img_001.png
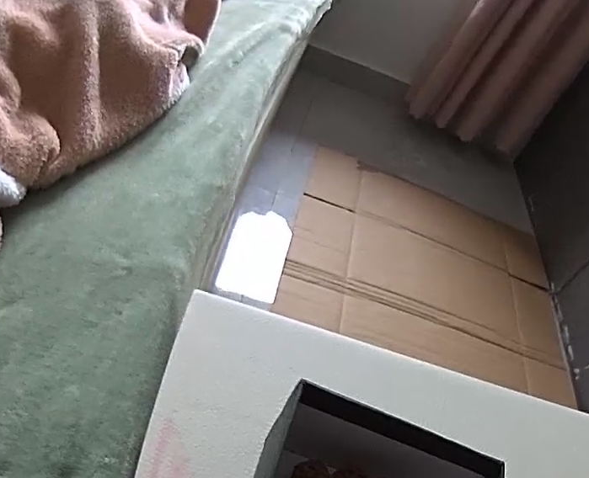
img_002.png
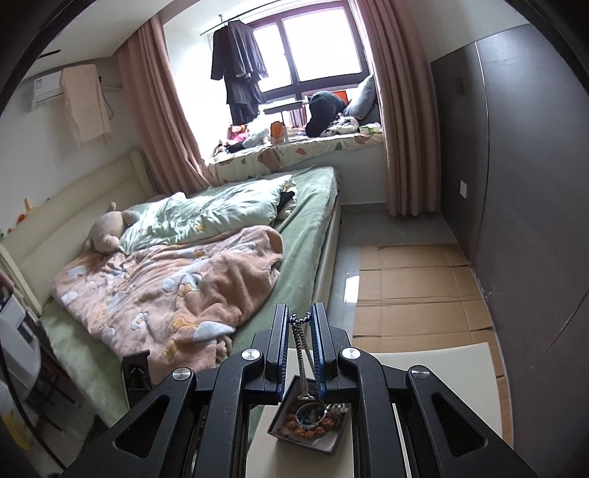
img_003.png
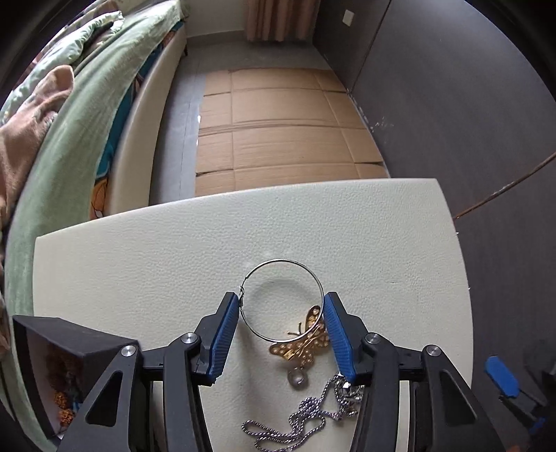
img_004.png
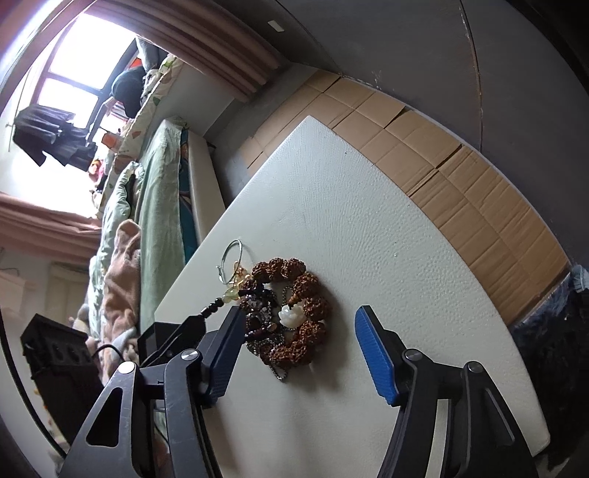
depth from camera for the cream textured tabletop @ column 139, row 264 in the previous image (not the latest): approx. 12.6 cm
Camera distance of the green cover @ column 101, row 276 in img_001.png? approx. 28.7 cm
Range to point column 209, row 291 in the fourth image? approx. 25.9 cm
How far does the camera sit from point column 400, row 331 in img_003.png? approx. 12.9 cm
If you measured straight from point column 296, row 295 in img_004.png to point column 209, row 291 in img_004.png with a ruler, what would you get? approx. 14.8 cm
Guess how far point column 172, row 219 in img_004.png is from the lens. approx. 62.0 cm
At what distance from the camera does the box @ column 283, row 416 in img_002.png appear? approx. 29.6 cm
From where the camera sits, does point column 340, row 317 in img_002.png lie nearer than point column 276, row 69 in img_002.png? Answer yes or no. yes
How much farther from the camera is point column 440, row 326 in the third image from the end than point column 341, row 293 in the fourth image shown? 66.0 cm
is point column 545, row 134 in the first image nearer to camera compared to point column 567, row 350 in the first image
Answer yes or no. no
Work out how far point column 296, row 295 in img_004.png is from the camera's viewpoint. approx. 15.7 cm
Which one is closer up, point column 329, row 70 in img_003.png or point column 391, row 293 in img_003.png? point column 391, row 293 in img_003.png
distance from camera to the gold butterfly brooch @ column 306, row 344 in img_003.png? approx. 12.0 cm
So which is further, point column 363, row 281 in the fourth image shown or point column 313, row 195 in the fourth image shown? point column 313, row 195 in the fourth image shown
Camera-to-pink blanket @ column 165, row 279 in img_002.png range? approx. 62.3 cm
